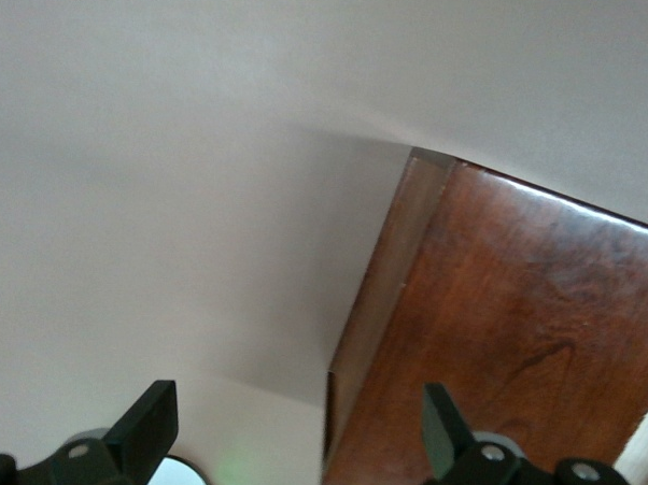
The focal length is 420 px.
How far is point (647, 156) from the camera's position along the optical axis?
520mm

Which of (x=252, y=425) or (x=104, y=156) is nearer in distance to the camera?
(x=104, y=156)

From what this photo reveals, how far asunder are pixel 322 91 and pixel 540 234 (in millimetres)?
313

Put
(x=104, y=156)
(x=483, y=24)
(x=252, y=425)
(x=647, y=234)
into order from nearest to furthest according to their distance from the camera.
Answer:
1. (x=647, y=234)
2. (x=483, y=24)
3. (x=104, y=156)
4. (x=252, y=425)

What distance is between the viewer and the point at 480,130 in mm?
522

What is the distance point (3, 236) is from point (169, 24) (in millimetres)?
381

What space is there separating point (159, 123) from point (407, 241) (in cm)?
36.0

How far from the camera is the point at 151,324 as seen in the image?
616 millimetres

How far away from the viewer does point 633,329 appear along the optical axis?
0.357m

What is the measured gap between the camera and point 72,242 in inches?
23.18

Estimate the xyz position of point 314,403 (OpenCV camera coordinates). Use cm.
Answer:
(-1.4, 24.8, 63.5)

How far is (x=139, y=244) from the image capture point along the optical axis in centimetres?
58.5

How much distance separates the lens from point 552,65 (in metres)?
0.499

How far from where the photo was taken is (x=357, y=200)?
55.3 cm

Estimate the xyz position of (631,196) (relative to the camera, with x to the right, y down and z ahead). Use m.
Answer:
(0.397, -0.060, 0.533)

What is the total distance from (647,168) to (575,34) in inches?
7.55

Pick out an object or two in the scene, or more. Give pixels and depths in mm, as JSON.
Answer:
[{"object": "box", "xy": [494, 328], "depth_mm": 362}]

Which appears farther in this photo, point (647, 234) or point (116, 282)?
point (116, 282)
